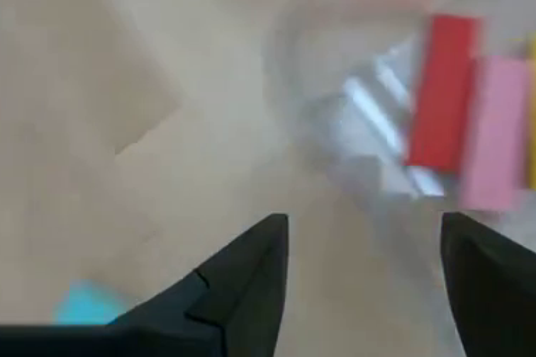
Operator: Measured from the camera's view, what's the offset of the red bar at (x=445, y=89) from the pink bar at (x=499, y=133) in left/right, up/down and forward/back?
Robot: left: 2.3 cm, up: 2.2 cm, forward: 0.8 cm
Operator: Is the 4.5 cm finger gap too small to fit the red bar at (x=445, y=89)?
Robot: no
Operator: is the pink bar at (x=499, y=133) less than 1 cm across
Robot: no
